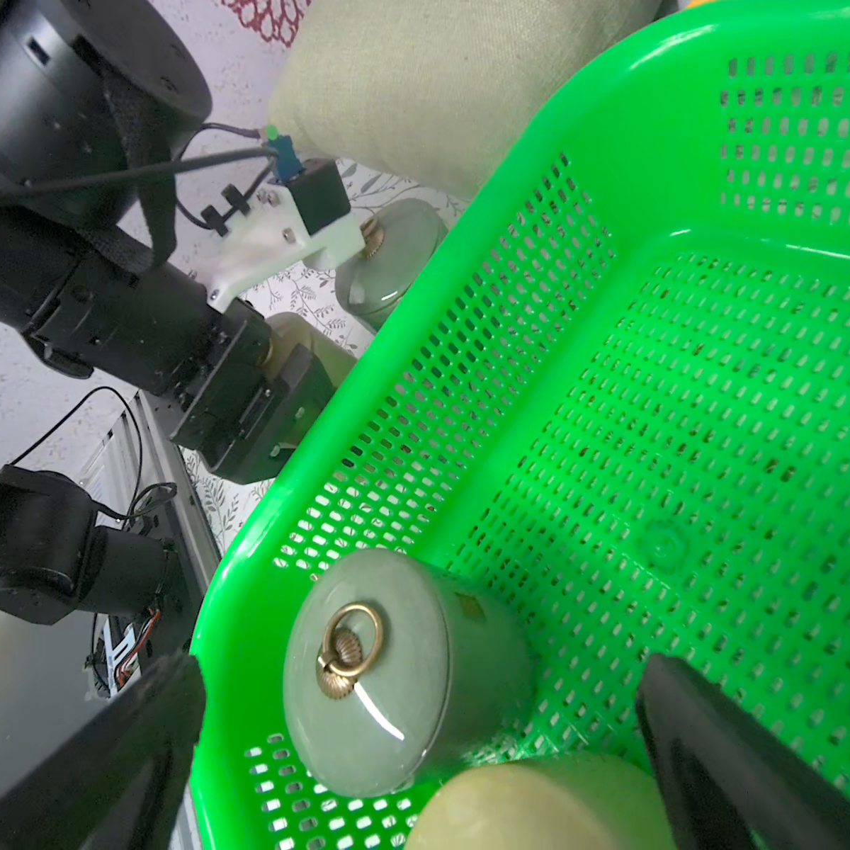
If a curtain were drawn across the photo starting from the right edge, would the bright green basket at (717, 402) be hidden before the centre is?
A. no B. yes
B
Measuring x from the photo's centre, increasing to the left, is the bright green basket at (717, 402)'s horizontal error negative or positive?
A. positive B. negative
B
